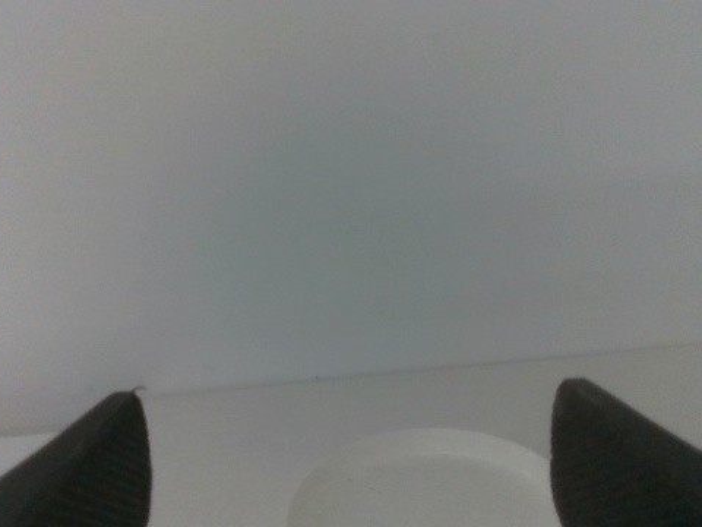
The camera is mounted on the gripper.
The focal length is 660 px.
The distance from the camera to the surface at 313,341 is 65.7 cm.
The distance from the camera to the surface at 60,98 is 57.1 cm.
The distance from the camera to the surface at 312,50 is 57.0 cm.
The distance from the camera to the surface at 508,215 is 62.6 cm.
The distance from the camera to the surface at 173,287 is 63.2 cm.
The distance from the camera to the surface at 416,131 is 59.7 cm.
